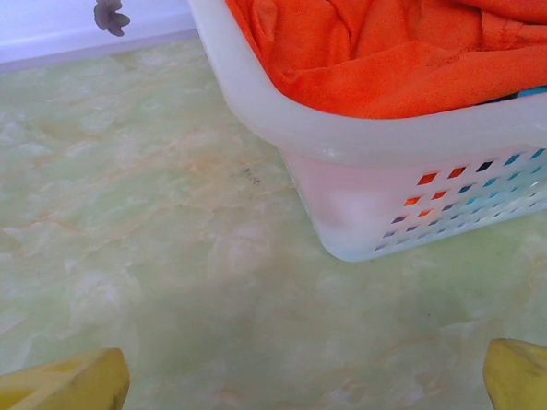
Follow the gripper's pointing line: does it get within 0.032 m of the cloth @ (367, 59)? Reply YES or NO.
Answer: NO
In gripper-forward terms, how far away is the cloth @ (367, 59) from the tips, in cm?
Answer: 12.8 cm
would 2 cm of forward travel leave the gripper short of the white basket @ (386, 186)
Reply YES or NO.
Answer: YES
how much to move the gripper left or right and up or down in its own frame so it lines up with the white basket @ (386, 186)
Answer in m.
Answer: 0.026 m right and 0.034 m up
